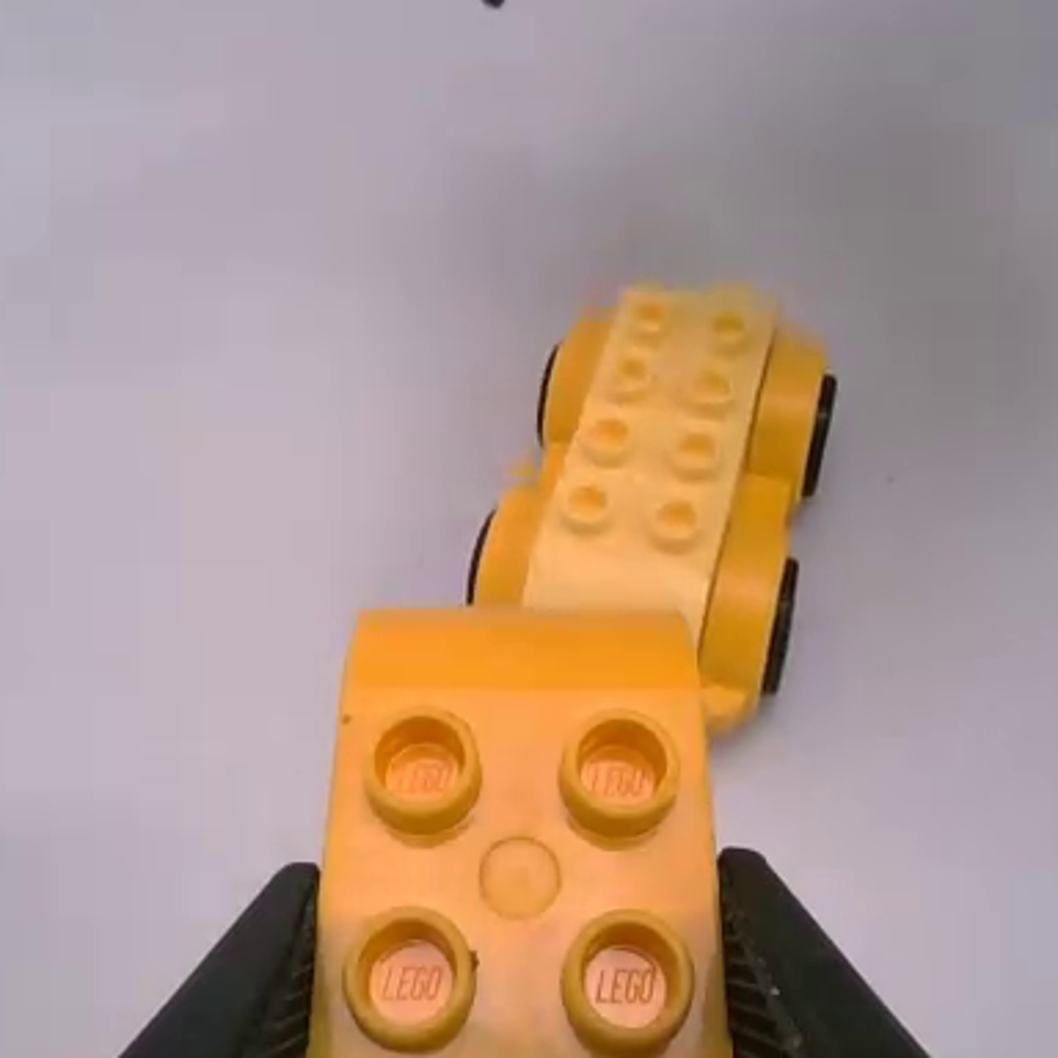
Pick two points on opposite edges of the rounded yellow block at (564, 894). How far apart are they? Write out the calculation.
Real span ≈ 3.2 cm
Edge pixels: (320, 894), (717, 894)
Apparent span = 717 - 320 = 397 px
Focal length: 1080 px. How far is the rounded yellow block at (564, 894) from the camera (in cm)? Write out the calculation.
Distance from the camera = focal length × real span / apparent span = 1080 × 3.2 / 397 = 8.7 cm
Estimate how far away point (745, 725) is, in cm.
21.4
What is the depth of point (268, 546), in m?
0.250
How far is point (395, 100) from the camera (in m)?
0.343
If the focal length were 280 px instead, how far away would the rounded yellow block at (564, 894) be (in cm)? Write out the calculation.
Distance from the camera = focal length × real span / apparent span = 280 × 3.2 / 397 = 2.3 cm
